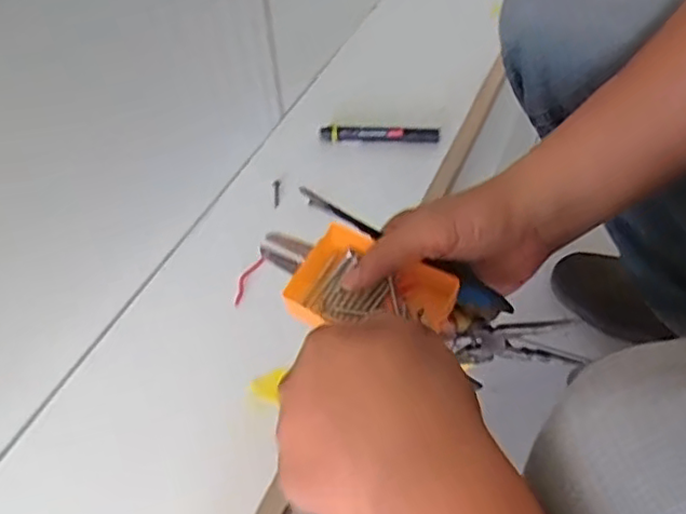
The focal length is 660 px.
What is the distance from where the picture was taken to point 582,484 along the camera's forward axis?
248mm

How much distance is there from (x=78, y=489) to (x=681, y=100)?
0.491 m

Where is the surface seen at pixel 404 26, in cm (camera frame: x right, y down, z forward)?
(8.7, -32.7, 93.2)

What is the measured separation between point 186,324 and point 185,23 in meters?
0.388

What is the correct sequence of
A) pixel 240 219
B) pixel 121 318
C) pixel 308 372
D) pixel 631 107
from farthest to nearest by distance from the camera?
pixel 240 219, pixel 121 318, pixel 631 107, pixel 308 372

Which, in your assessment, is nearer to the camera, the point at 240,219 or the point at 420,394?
the point at 420,394

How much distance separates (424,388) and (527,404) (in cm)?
44.7

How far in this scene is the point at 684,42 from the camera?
390mm

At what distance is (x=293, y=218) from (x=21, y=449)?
0.311 m

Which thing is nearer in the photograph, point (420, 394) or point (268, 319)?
point (420, 394)

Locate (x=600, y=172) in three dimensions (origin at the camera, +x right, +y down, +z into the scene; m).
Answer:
(0.158, -0.052, 0.405)

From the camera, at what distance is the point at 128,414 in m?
0.535

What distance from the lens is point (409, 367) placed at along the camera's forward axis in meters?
0.293

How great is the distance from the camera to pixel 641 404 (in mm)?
240

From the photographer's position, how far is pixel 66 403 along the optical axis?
518mm

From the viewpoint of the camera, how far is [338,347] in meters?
0.307

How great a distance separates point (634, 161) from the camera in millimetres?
403

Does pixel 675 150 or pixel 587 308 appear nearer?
pixel 675 150

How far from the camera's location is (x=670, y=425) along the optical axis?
0.232 metres

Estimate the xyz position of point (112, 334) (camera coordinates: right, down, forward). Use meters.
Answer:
(-0.195, 0.065, 0.557)

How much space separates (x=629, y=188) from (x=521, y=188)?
68 millimetres

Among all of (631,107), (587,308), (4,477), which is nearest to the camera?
(631,107)

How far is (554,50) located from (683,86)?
4.70 inches
